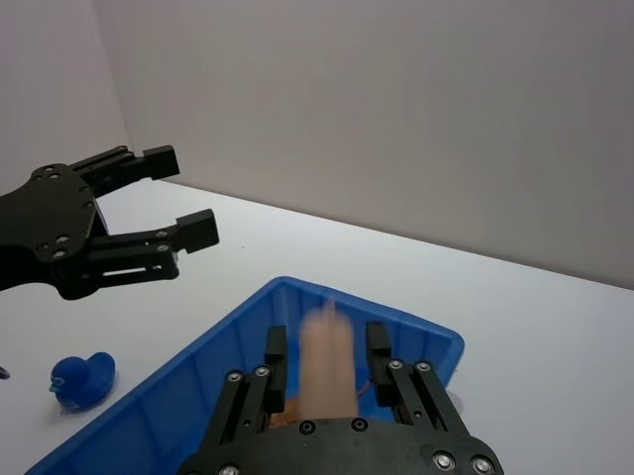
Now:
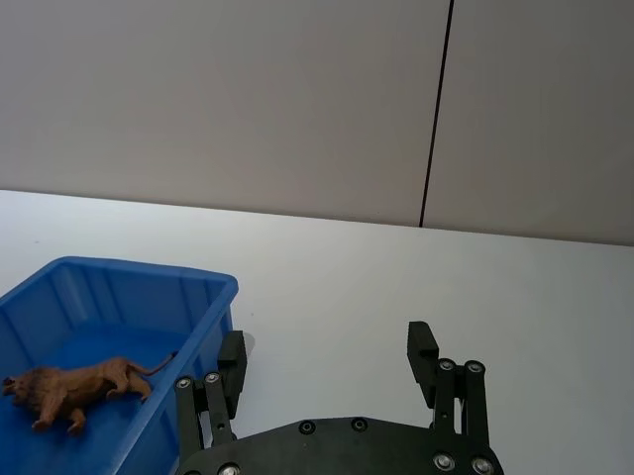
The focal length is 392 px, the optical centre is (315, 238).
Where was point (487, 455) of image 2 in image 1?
on the gripper
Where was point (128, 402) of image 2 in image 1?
hidden
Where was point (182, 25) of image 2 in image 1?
[409, 50]
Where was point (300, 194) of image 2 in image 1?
[508, 236]
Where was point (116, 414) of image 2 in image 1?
hidden
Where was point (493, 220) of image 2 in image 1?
out of view
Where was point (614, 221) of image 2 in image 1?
out of view
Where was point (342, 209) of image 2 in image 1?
[559, 259]
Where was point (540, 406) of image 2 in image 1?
out of view
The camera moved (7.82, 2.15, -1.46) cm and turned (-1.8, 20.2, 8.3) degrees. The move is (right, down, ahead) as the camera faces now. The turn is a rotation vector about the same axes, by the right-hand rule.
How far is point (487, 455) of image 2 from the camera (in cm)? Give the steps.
Same point in image 1: it moves with the camera, so can't triangulate
Depth: about 10.4 cm
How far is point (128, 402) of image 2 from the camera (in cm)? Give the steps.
Same point in image 1: hidden, so can't triangulate
Depth: about 30.1 cm
